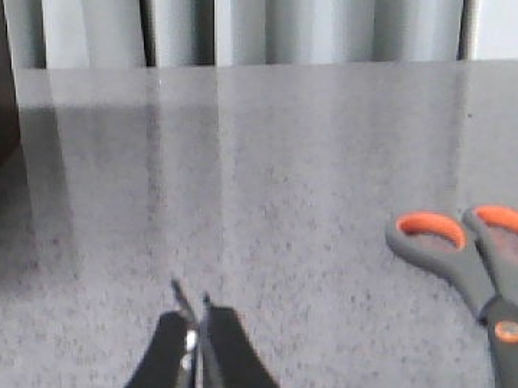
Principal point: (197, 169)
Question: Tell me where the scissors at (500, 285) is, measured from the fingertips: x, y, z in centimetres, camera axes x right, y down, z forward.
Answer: (13.2, 1.9, 19.3)

